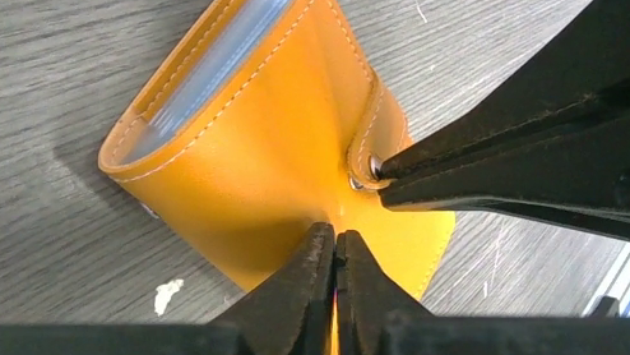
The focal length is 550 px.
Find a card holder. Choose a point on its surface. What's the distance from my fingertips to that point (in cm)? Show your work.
Where the fingertips would meet: at (331, 239), depth: about 14.9 cm
Card holder: at (255, 170), depth: about 12.7 cm
Ahead = object depth - fingertip depth = 12.7 - 14.9 = -2.2 cm
Right of the fingertips: about -1.7 cm
Down from the fingertips: about -1.8 cm
Total distance = sqrt(ahead^2 + right^2 + down^2) = sqrt((-2.2)^2 + (-1.7)^2 + (-1.8)^2) = 3.3 cm
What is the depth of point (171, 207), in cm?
12.4
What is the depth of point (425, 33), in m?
0.221
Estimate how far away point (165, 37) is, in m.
0.138
